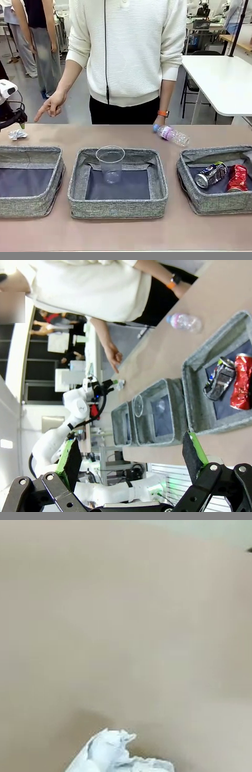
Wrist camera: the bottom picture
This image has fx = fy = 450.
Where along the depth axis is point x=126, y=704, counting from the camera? 19.3 cm.
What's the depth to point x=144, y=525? 19.8 cm.
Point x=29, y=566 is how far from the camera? 19.0 cm.
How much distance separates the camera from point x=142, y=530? 19.8 cm.
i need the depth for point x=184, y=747 19.6 cm.
